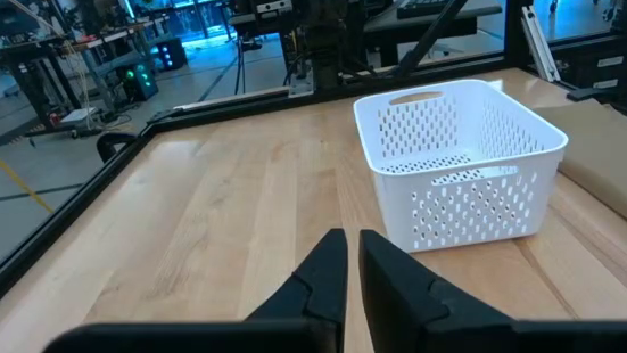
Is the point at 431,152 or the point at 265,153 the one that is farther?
the point at 265,153

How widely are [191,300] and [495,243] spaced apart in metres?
0.269

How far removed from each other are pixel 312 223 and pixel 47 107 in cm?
419.6

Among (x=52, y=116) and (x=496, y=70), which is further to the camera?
(x=52, y=116)

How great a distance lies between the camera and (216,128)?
70.9 cm

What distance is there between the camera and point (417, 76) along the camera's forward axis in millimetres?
719

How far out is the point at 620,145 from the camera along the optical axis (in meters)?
0.373

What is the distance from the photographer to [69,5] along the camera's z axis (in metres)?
3.584

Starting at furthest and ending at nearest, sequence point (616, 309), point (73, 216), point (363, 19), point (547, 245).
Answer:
point (363, 19)
point (73, 216)
point (547, 245)
point (616, 309)

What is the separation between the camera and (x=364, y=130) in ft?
1.442

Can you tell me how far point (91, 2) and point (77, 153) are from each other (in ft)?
5.042

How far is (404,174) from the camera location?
0.265 metres

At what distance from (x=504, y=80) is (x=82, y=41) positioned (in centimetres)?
393.3

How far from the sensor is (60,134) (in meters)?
3.801

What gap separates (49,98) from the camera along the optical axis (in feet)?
11.974

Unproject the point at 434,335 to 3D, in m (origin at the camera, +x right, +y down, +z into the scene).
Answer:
(0.018, 0.024, 0.054)

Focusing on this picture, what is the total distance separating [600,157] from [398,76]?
0.417 m

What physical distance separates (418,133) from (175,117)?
52.5 cm

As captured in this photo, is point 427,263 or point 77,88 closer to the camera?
point 427,263

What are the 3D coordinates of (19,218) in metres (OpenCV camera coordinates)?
(-1.863, 0.264, 2.351)

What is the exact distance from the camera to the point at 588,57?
702mm

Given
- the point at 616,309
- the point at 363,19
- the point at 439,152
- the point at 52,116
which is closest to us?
the point at 616,309

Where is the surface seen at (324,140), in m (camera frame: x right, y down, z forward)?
(0.018, -0.055, 0.569)
